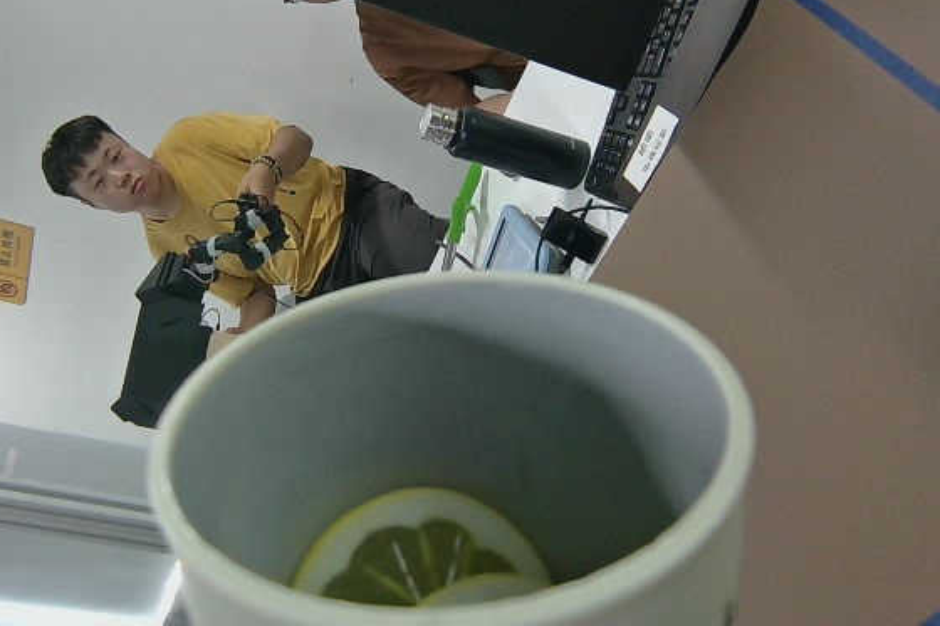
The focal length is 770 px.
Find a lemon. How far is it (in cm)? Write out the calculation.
Pixel: (420, 552)
Opposite edges: (311, 547), (532, 547)
Span in pixels = 532 - 311 = 221 px
Real span ≈ 4.7 cm
Depth = focal length × real span / span in pixels = 770 × 4.7 / 221 = 16.4 cm
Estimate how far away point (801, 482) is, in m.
0.447
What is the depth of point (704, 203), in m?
0.602
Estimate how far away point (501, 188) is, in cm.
133.6
